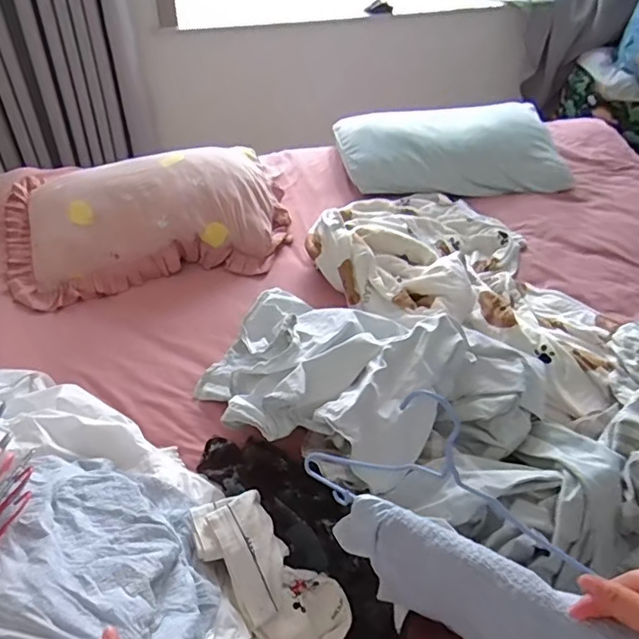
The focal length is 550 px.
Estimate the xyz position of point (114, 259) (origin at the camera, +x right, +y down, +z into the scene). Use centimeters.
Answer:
(-50.4, -14.4, 132.0)

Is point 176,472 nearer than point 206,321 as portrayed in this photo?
Yes

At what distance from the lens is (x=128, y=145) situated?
2353 millimetres

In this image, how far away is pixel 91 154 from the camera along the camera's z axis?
91.63 inches

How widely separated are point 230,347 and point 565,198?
115.7 cm

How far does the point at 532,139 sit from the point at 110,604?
5.965ft

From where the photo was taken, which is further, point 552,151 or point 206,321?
point 552,151

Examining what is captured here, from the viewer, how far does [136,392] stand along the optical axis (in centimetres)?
110.1

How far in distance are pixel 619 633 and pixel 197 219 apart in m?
1.152

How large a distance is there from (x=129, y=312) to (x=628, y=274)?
4.177 feet

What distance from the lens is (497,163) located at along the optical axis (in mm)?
1770

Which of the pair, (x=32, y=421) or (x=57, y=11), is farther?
(x=57, y=11)

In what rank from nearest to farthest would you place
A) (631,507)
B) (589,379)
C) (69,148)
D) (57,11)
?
(631,507), (589,379), (57,11), (69,148)

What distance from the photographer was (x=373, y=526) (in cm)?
66.0

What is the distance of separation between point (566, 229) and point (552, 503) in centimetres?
104.2

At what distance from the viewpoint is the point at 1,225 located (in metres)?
1.373

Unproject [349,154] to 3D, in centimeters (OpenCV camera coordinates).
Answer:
(7.8, -47.3, 166.1)

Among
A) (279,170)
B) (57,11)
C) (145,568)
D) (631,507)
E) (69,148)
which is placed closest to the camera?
(145,568)

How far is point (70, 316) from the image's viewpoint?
1.237m

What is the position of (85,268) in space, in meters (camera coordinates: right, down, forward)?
(-0.573, -0.122, 1.303)

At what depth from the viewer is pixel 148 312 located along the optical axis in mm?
1279

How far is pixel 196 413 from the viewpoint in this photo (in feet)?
3.522

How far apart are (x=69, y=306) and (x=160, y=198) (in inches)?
13.22
